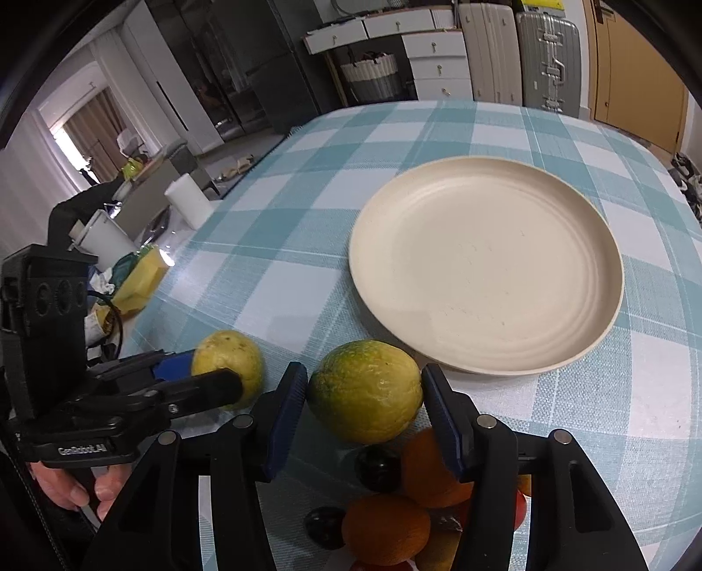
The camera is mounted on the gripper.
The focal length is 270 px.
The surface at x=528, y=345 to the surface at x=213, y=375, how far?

17.4cm

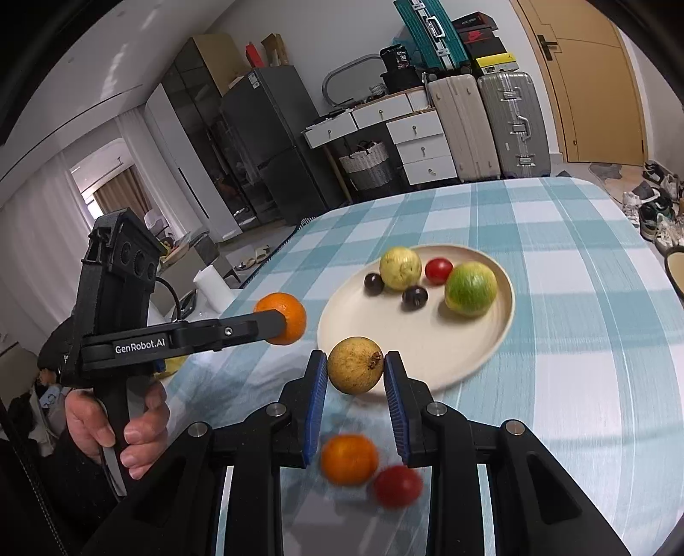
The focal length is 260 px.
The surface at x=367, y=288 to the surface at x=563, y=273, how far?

22.9cm

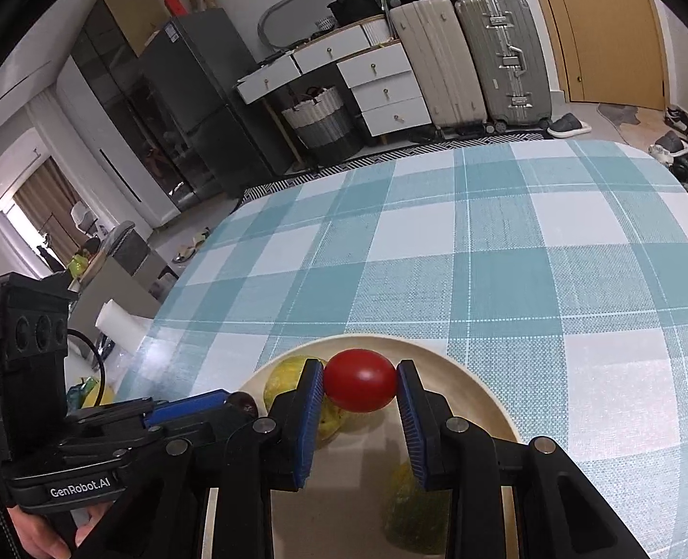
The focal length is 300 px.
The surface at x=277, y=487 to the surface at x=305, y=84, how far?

217.3cm

